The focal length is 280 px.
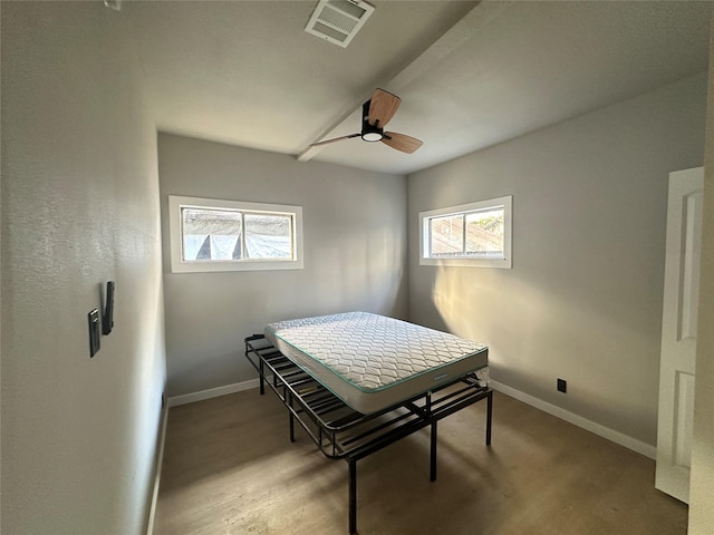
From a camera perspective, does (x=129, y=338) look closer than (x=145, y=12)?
Yes

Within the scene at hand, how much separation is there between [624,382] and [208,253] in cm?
377

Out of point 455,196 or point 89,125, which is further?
point 455,196

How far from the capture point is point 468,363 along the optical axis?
201 centimetres

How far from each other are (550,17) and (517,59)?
28 cm

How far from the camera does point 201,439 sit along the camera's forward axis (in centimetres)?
223

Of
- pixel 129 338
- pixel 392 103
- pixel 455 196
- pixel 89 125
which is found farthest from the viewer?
pixel 455 196

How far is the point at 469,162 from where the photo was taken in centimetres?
322

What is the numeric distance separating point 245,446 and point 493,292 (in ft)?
8.82

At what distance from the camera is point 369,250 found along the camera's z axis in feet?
12.6

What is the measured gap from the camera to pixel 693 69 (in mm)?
1725

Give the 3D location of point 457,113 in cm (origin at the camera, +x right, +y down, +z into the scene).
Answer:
(81, -124, 227)

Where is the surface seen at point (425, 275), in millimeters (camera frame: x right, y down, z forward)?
(940, 115, 3881)

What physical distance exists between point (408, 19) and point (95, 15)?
48.9 inches

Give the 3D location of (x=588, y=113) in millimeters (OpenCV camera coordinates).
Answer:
(1841, -1229, 2254)

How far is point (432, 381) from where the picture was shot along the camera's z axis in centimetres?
181

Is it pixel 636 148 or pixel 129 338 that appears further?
pixel 636 148

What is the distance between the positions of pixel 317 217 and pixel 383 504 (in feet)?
8.93

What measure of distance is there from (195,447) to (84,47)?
8.04 ft

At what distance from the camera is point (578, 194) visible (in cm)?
234

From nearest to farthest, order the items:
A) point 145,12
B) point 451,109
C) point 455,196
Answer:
1. point 145,12
2. point 451,109
3. point 455,196

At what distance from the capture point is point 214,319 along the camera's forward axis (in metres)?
2.90

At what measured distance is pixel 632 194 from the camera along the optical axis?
207 centimetres
